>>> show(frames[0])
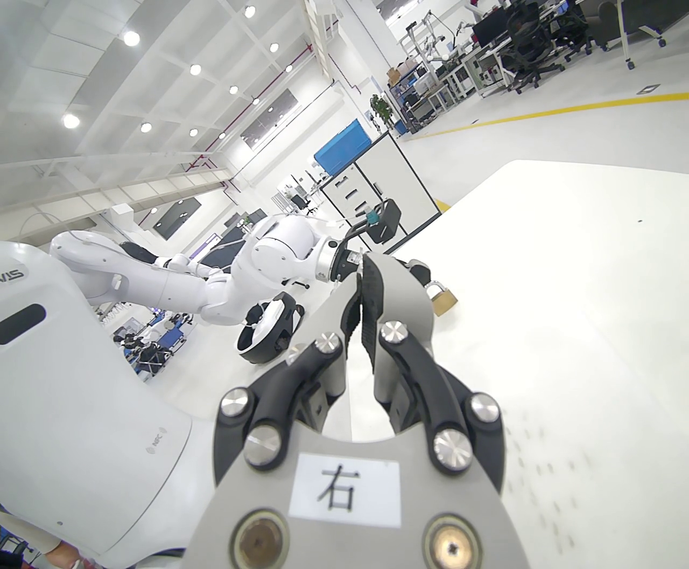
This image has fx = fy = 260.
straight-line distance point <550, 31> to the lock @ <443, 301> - 4.94 meters.
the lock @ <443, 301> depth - 0.43 meters.
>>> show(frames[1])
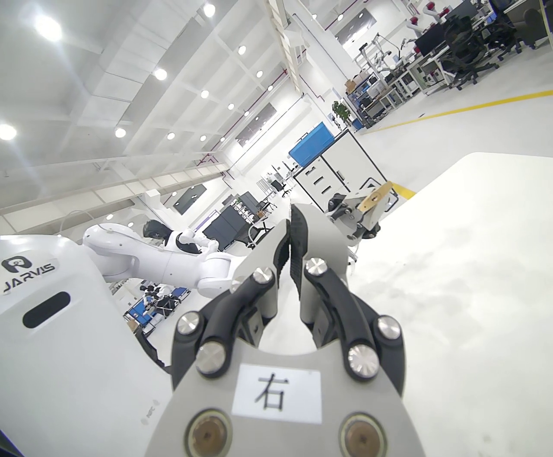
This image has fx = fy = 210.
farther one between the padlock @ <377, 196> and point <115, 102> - Point <115, 102>.
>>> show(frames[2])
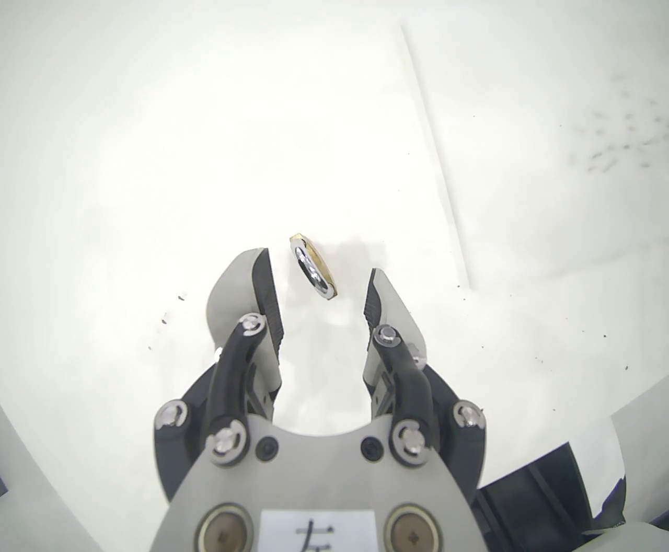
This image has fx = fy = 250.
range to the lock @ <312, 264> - 0.15 meters.
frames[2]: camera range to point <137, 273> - 0.19 meters.
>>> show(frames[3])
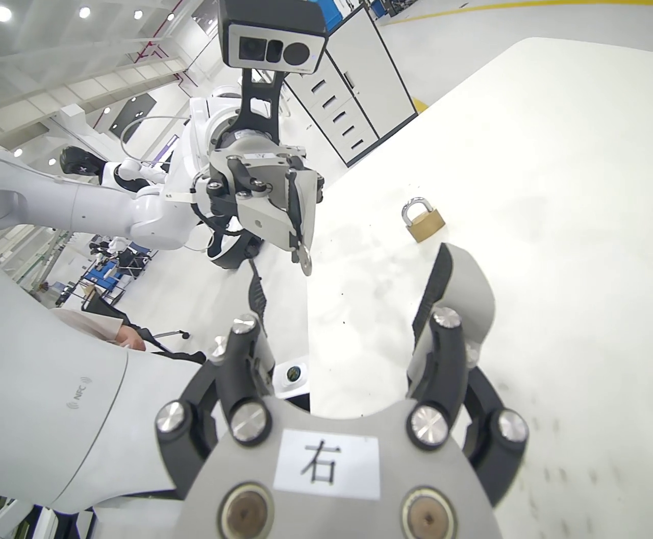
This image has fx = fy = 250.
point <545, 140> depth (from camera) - 0.29 meters.
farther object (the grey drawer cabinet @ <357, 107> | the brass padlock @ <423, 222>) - The grey drawer cabinet.
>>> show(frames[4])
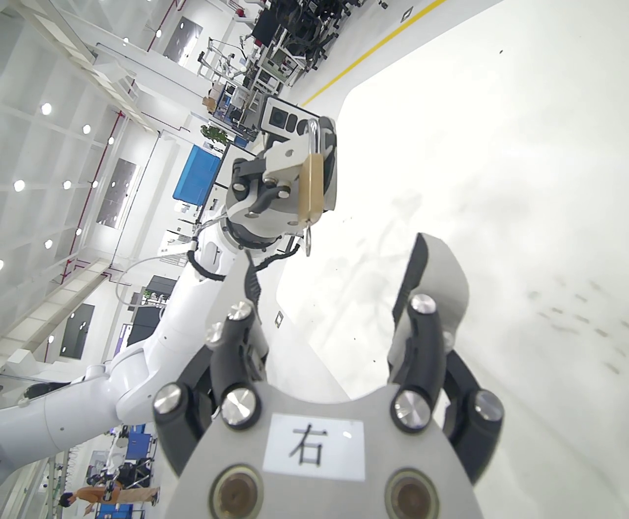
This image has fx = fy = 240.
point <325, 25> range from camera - 3.75 meters.
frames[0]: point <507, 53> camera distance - 3.43 meters.
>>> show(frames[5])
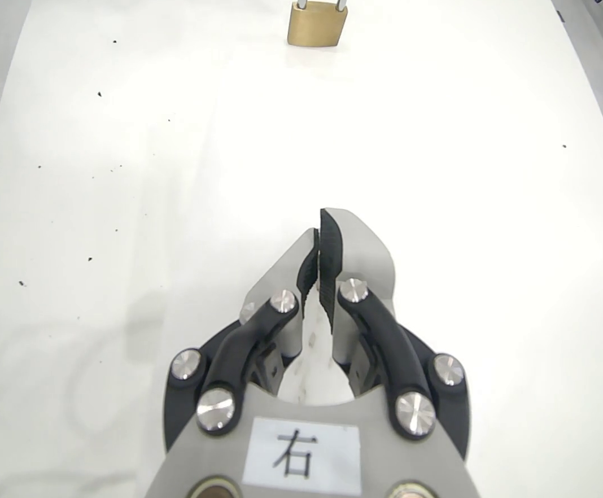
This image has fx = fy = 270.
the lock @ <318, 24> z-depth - 0.19 meters.
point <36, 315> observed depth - 0.15 meters.
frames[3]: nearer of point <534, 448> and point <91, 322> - Point <534, 448>.
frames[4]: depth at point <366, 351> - 0.32 meters.
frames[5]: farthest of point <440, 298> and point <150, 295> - Point <440, 298>.
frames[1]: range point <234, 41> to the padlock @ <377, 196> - 5.23 meters.
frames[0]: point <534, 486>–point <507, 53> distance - 5.01 meters.
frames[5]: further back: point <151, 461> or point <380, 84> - Point <380, 84>.
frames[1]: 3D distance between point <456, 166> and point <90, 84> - 4.25 meters.
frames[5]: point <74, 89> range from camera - 0.17 meters.
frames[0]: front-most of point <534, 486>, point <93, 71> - Point <534, 486>.
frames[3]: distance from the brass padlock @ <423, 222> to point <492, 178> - 0.11 meters.
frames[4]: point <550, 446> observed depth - 0.15 meters.
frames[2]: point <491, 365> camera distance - 0.19 meters.
